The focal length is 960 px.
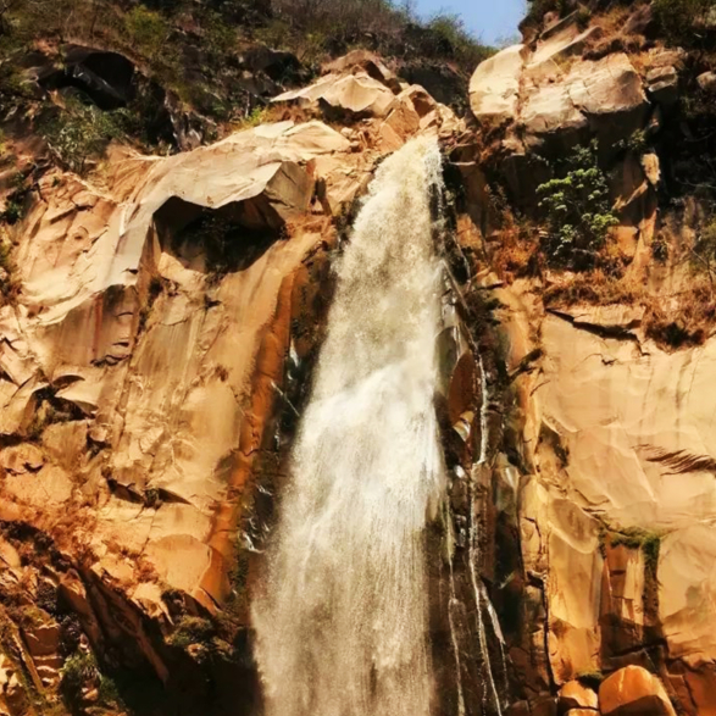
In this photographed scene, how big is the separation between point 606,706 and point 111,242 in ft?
51.9

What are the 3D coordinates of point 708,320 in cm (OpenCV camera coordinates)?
(646, -71, 1818)

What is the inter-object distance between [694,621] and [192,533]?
29.1 feet

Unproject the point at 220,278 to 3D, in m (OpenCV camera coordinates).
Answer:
(-3.25, -1.87, 22.35)

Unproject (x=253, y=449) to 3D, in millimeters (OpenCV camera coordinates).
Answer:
(-2119, 1838, 19219)

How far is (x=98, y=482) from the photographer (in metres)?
19.5

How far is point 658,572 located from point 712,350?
4.46 metres

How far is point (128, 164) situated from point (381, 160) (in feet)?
25.0

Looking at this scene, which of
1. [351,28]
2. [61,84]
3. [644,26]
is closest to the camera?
[644,26]

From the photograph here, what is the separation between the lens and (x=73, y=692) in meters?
17.2

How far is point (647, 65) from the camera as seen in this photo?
22.7 metres

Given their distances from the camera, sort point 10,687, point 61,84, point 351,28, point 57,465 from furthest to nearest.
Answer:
1. point 351,28
2. point 61,84
3. point 57,465
4. point 10,687

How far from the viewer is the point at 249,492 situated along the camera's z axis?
18.7 m

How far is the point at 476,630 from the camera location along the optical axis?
644 inches

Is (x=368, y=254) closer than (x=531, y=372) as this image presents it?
No

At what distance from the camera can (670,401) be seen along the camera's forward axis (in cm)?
1721

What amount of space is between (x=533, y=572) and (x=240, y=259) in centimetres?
1033

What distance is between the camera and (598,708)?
582 inches

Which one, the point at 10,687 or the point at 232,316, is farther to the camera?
the point at 232,316

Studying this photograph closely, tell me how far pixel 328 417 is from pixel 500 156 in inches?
295

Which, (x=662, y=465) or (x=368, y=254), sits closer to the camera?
(x=662, y=465)

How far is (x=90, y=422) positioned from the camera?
20.4 metres

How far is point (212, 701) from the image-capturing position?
673 inches
